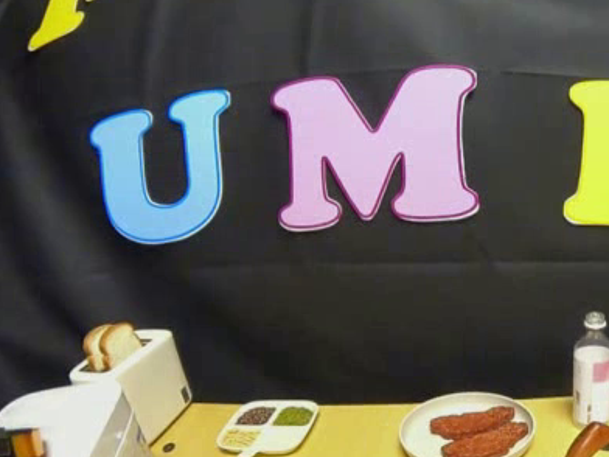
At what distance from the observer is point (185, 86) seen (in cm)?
95.7

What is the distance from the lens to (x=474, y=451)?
1.916 ft

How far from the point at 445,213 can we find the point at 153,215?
58.0 cm

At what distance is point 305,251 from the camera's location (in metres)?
0.94

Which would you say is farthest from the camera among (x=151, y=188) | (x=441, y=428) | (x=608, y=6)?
(x=151, y=188)

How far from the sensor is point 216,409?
91.9 cm

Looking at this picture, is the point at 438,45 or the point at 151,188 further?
the point at 151,188

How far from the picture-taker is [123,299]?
3.349ft

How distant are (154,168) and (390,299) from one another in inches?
22.27

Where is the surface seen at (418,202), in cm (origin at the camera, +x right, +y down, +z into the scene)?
(20.0, -5.1, 87.2)

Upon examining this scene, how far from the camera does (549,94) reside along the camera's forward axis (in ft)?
2.61

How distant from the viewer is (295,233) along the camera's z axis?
36.97 inches

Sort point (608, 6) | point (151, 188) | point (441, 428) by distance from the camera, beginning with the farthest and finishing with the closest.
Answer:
point (151, 188), point (608, 6), point (441, 428)

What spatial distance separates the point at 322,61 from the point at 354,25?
0.09 m

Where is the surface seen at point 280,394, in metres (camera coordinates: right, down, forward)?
(-0.067, 0.372, 0.993)

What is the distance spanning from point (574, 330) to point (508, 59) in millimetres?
596

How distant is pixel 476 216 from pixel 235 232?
454 mm

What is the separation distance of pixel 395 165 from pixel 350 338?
1.216 feet

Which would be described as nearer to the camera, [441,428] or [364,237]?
[441,428]

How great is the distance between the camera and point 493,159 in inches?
32.71

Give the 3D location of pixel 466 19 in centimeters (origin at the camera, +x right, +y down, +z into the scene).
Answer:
(24.5, -44.5, 82.3)

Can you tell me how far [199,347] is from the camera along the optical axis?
1.02m

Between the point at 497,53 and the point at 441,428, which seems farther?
the point at 497,53
